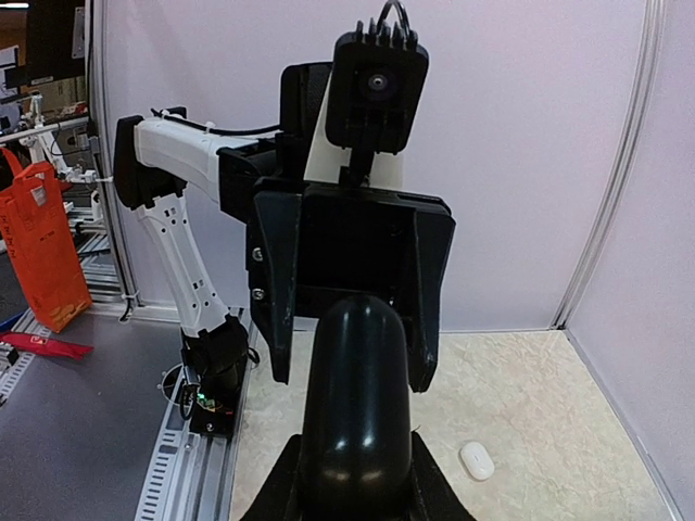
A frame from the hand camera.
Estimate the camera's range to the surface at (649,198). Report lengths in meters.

0.56 meters

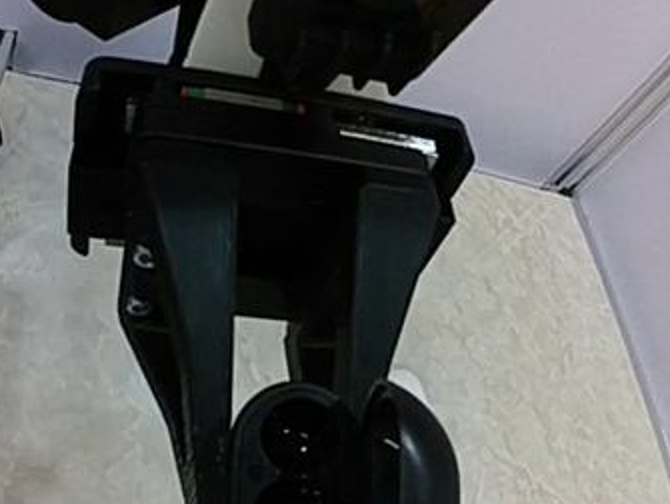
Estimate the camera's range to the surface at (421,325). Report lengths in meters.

0.63 meters

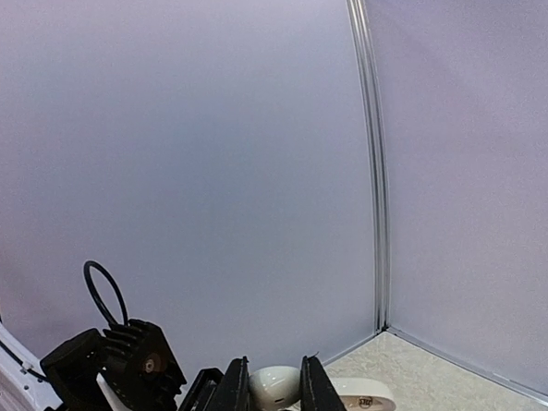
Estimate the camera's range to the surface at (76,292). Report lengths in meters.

0.46 meters

